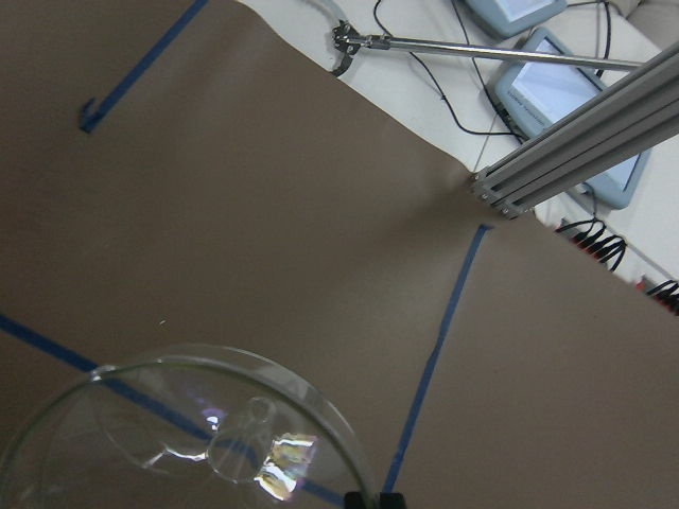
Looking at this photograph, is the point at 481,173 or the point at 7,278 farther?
the point at 481,173

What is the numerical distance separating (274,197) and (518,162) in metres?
0.252

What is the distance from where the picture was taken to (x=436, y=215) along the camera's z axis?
0.549 m

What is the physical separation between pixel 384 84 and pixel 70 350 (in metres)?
0.534

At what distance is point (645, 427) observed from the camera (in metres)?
0.581

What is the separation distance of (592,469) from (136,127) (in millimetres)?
588

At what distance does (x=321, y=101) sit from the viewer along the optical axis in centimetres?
53.5

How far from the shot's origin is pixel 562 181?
0.498 meters

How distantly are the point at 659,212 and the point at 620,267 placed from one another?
16.0 centimetres

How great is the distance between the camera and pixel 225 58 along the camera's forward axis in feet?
1.661

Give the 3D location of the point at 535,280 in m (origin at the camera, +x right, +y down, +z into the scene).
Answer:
(0.229, 0.028, 0.577)

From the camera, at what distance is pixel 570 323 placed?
0.579 metres

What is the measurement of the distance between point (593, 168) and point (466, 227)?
0.475ft

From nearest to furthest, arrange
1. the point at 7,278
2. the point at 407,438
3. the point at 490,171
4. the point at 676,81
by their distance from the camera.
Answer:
the point at 676,81 < the point at 7,278 < the point at 407,438 < the point at 490,171

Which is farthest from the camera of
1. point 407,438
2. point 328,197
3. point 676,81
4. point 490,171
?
point 490,171

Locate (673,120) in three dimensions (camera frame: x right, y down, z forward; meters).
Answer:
(0.258, -0.106, 0.379)

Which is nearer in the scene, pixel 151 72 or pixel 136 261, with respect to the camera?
pixel 136 261

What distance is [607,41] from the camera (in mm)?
955

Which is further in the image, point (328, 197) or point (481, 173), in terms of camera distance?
point (481, 173)

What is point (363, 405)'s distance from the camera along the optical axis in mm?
461

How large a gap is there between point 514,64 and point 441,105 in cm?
15.5

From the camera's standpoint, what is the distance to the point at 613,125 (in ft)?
1.350

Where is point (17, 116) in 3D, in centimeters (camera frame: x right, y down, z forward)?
(-27.5, -12.0, 41.8)
